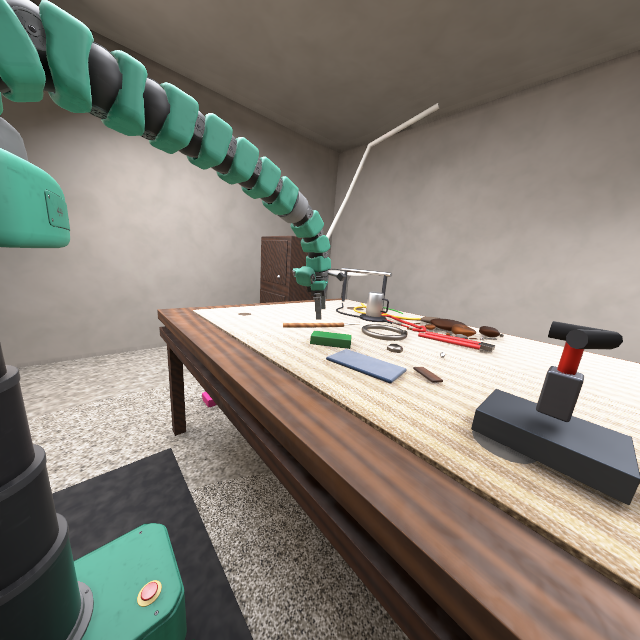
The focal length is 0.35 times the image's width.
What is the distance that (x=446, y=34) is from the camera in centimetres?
171.8

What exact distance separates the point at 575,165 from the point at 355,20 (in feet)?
6.459

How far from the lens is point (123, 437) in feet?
4.571

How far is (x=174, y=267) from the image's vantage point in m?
2.629

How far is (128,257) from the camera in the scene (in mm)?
2358

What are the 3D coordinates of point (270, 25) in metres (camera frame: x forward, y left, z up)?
(1.755, 0.345, 2.055)

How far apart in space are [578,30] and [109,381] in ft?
13.299

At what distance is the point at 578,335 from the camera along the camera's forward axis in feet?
1.244

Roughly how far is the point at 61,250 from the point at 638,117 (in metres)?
4.421

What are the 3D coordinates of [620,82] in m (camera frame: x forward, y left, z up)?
(1.790, -2.138, 1.690)

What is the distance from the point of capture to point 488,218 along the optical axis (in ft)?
8.028

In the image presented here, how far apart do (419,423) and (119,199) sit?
9.559 feet

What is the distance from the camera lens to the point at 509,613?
24.2cm

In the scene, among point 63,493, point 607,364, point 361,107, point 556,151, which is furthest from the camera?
point 361,107

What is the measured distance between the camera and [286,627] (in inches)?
28.58

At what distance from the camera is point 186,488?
3.654 ft

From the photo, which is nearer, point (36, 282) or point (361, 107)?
point (36, 282)

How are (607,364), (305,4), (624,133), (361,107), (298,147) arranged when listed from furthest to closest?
(298,147) → (361,107) → (624,133) → (305,4) → (607,364)

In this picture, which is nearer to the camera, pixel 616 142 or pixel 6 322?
pixel 616 142

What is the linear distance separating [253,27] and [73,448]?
288.7 cm

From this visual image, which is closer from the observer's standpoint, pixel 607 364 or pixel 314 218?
pixel 314 218

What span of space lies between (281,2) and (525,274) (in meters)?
2.733

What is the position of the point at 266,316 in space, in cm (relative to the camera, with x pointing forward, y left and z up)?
(130.5, 27.8, 1.8)
